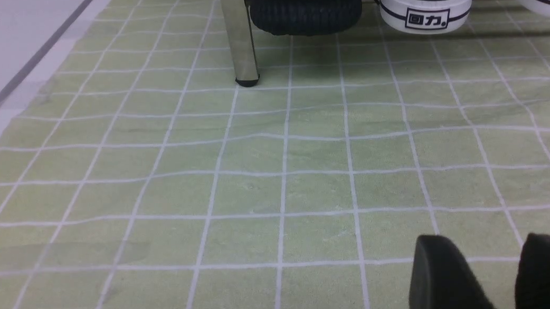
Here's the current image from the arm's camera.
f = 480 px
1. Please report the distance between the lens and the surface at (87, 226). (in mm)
It's 322 mm away.
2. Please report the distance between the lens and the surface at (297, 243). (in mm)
It's 293 mm away.
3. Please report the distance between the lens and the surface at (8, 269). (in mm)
It's 300 mm away.
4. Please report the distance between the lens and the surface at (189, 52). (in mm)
It's 524 mm away.
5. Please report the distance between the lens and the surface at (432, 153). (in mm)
It's 350 mm away.
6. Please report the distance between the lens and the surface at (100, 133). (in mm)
It's 412 mm away.
